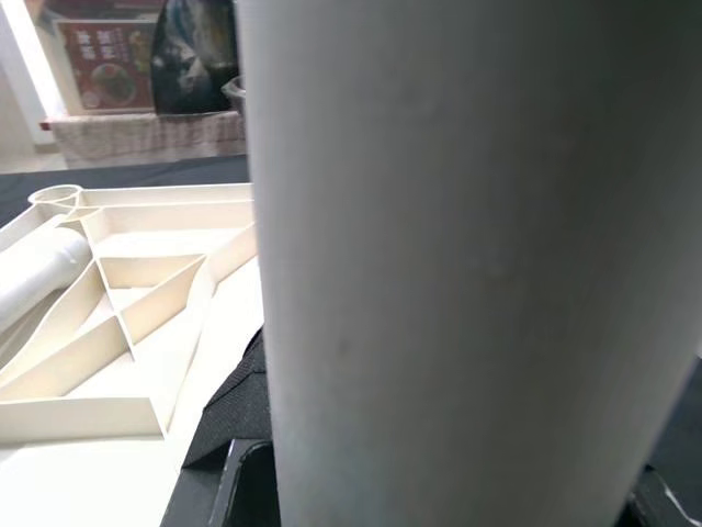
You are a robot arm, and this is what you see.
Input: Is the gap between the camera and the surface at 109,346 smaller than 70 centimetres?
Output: yes
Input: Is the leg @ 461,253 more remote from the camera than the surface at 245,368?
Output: no
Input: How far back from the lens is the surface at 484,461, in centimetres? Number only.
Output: 5.0
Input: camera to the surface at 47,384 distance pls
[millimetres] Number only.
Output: 273
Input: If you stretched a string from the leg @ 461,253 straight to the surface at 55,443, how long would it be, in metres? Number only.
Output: 0.297
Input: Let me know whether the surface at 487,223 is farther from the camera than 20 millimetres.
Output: yes
